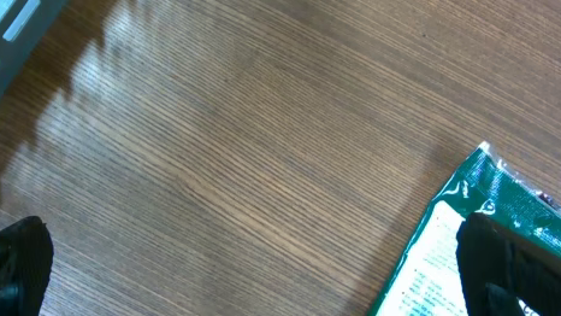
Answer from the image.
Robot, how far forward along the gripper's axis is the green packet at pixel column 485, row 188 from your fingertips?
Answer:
About 12.8 cm.
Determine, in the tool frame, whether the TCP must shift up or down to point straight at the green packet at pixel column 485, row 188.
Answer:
You'd move down.
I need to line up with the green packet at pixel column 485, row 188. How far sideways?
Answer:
My estimate is 14.9 cm to the right.
